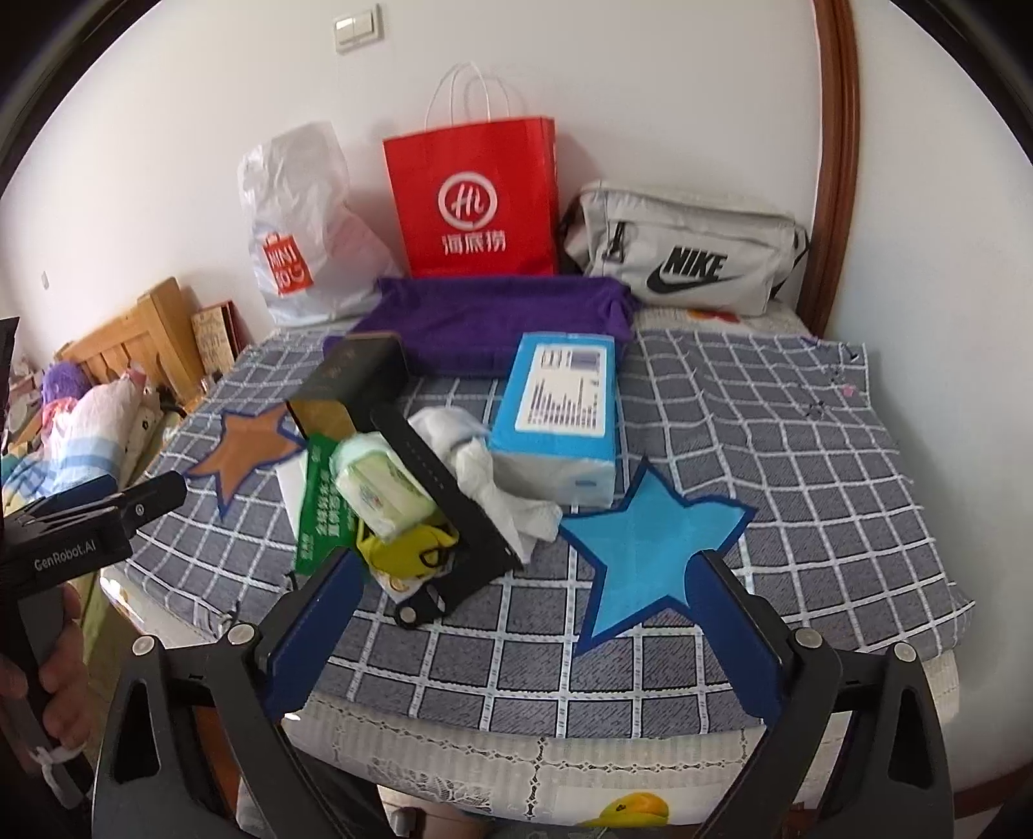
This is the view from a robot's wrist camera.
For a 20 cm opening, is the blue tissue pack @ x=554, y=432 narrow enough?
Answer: Yes.
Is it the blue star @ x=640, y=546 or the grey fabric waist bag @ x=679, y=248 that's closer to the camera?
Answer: The blue star.
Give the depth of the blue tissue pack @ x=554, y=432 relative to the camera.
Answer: Around 27.8 cm.
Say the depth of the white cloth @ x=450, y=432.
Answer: Around 28.3 cm.
